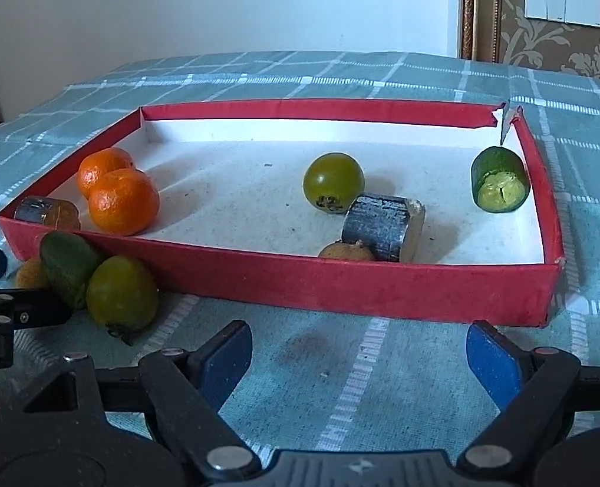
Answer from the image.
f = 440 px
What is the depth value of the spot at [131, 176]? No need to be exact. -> about 0.25 m
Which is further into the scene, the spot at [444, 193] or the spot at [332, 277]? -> the spot at [444, 193]
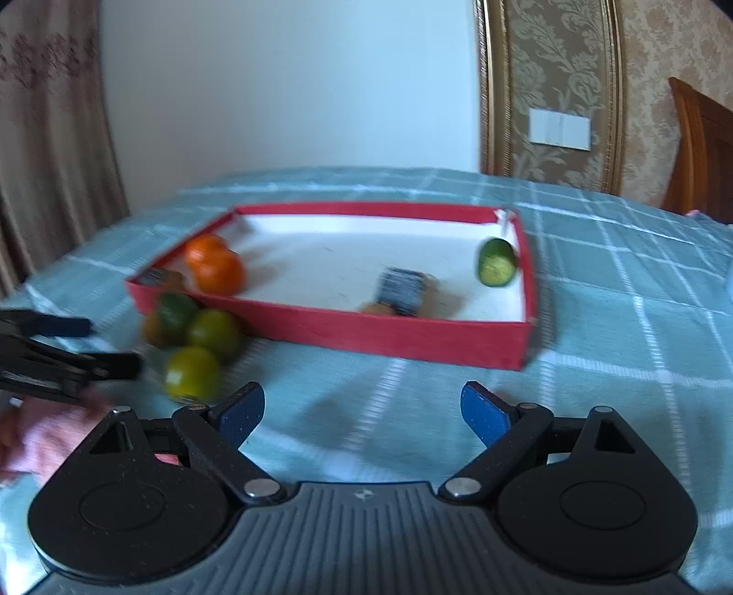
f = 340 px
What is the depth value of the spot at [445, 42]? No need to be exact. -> about 0.67 m
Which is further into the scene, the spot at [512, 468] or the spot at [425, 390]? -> the spot at [425, 390]
